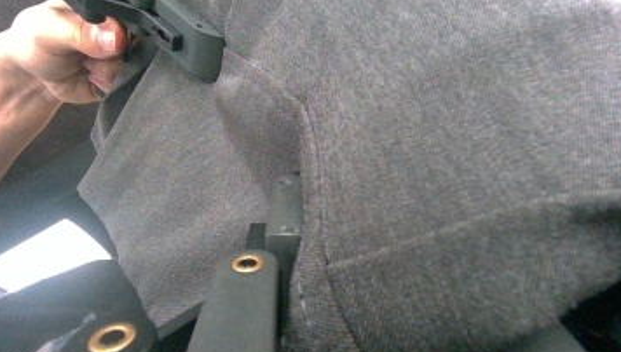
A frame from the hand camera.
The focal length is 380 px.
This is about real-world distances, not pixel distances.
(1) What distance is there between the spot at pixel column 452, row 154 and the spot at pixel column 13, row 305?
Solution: 41.3 cm
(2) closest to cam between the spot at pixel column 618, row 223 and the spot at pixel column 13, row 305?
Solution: The spot at pixel column 618, row 223
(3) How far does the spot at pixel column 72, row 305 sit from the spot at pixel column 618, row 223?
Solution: 38.3 cm
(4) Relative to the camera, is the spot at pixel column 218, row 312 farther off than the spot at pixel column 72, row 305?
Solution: No
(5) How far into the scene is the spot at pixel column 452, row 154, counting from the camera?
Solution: 8.0 cm
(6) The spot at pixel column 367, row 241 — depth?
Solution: 7.9 cm
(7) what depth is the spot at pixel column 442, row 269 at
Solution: 7.0 cm
